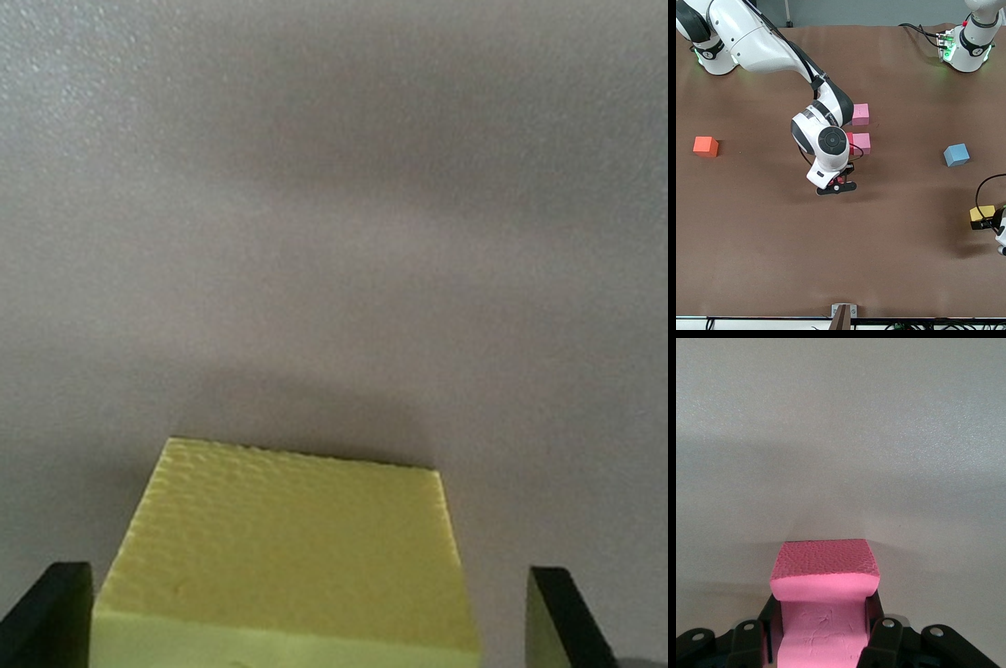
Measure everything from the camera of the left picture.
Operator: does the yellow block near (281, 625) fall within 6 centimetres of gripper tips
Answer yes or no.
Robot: yes
